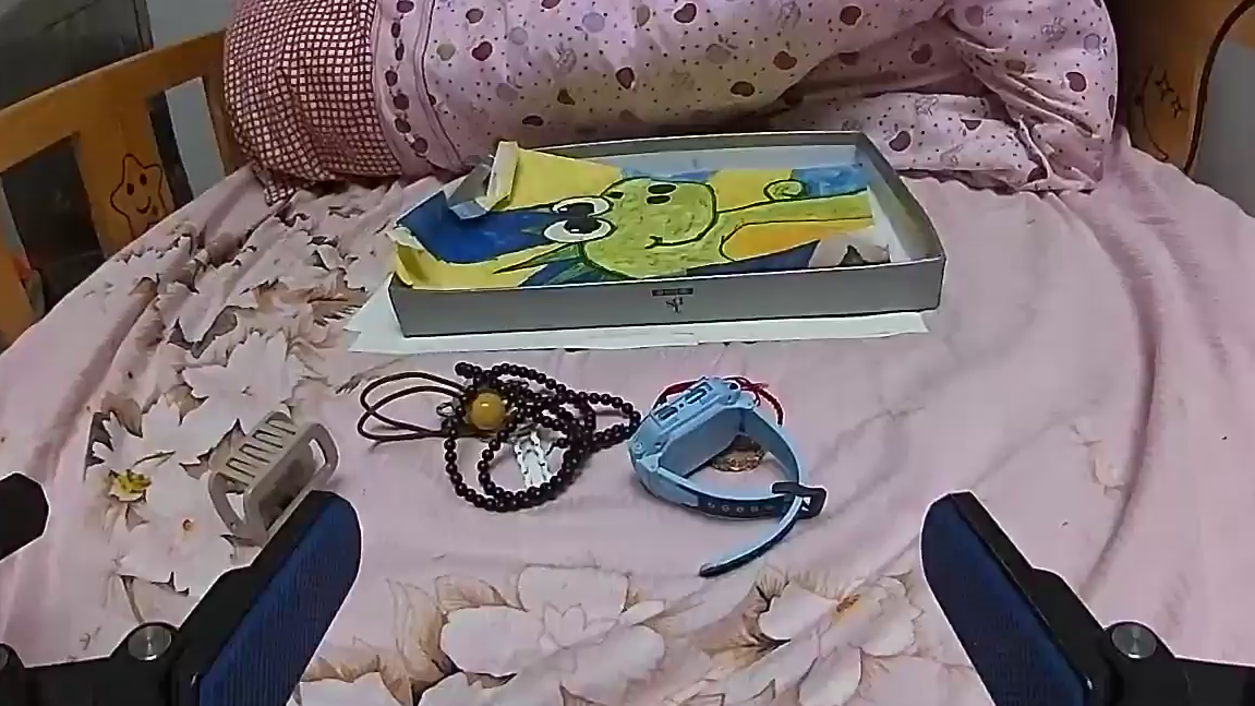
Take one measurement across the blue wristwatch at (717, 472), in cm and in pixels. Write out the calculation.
True span ≈ 5.5 cm
Opposite edges: (672, 503), (782, 430)
Span in the image = √((782 - 672)² + (503 - 430)²) = 132 px
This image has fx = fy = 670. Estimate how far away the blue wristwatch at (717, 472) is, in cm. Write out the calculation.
Distance from the camera = focal length × true span / span in the image = 670 × 5.5 / 132 = 27.9 cm
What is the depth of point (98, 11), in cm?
117.1
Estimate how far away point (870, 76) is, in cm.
57.7
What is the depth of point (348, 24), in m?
0.60
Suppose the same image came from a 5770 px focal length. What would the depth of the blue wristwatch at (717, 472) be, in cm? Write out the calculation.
Distance from the camera = focal length × true span / span in the image = 5770 × 5.5 / 132 = 240.4 cm
